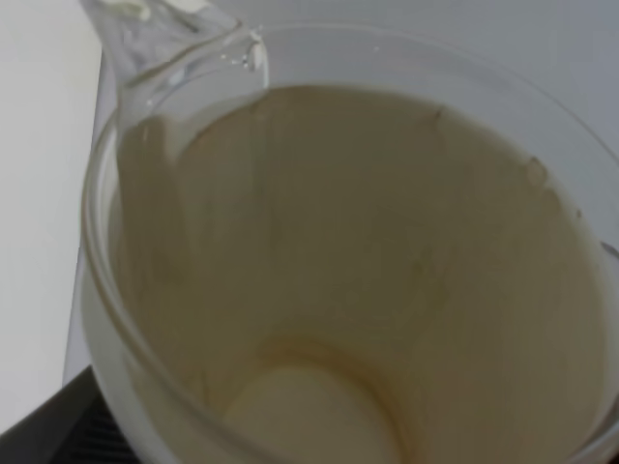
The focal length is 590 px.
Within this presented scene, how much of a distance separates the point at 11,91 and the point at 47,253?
0.403 feet

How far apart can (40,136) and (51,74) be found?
35mm

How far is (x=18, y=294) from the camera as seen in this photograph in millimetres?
368

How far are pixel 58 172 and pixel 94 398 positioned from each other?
290 mm

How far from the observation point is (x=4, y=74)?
10.96 inches

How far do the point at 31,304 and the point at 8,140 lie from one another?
0.13 metres

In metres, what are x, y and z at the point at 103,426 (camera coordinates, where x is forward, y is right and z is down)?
(0.089, -0.031, 0.029)

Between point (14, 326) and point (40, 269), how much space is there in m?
0.04

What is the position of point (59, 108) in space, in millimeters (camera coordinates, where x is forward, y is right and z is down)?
(322, -136, -67)

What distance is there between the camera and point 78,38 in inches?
12.20

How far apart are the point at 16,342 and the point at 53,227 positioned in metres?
0.08

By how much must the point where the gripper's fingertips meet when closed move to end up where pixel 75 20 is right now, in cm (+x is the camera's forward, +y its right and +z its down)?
(18.3, -12.3, -13.8)

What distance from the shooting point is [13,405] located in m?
0.42

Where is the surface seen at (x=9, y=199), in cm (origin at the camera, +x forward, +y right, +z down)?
(32.3, -16.4, -1.8)

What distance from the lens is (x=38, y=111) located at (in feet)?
1.01

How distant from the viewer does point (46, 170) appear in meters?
0.34

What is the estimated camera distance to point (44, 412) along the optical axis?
85 millimetres

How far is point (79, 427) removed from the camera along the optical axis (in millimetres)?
82

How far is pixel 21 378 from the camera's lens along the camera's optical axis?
413 mm
